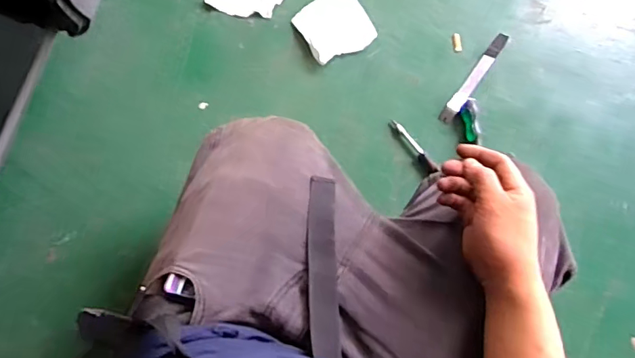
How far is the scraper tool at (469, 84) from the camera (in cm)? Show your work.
Edge pixels: (506, 35), (443, 121)
Physical span across the line of sight: about 21.6 cm
Apparent span = sqrt((506 - 443)^2 + (121 - 35)^2) = 107 px
Focal length: about 500 px
Depth = focal length * physical span / apparent span = 500 * 21.6 / 107 = 100.9 cm
